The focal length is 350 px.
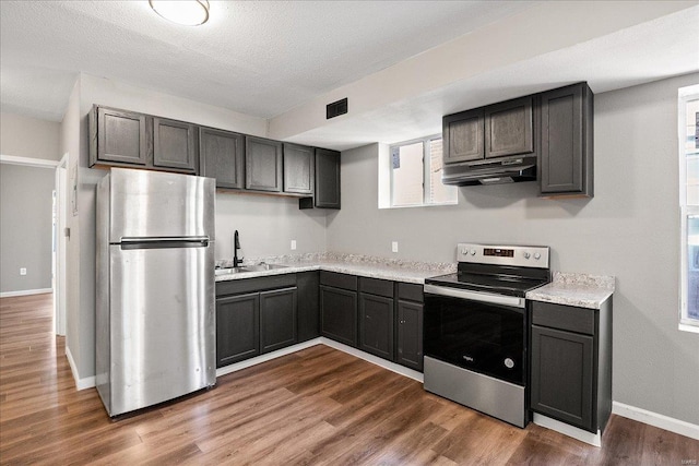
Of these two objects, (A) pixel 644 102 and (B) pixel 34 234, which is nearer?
(A) pixel 644 102

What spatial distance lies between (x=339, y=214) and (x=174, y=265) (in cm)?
231

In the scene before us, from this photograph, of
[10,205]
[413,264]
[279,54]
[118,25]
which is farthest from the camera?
[10,205]

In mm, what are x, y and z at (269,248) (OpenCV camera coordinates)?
(-967, 184, 4270)

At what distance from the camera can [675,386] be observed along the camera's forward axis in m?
2.31

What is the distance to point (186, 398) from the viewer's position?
2797 millimetres

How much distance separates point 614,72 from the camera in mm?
2232

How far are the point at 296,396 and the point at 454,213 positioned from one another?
2.17m

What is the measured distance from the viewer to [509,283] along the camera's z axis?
2729 mm

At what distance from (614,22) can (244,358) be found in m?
3.58

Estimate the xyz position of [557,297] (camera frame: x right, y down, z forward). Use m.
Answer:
(1.32, 0.41, 2.25)

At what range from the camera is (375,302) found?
3.41 meters

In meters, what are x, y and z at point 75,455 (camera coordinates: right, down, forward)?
(-1.61, 1.31, 2.09)

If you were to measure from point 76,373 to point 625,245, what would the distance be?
4.43m

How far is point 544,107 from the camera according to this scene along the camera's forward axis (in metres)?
2.56

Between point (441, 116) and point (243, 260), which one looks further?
point (243, 260)

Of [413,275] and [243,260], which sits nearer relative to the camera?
[413,275]

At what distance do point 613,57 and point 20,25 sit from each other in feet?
11.8

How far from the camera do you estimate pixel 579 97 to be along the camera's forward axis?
240 centimetres

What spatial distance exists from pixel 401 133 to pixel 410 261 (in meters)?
1.36

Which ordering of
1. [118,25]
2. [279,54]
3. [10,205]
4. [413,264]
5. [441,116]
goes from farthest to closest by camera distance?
[10,205], [413,264], [441,116], [279,54], [118,25]

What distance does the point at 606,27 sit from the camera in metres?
1.80

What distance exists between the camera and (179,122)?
3.20 m
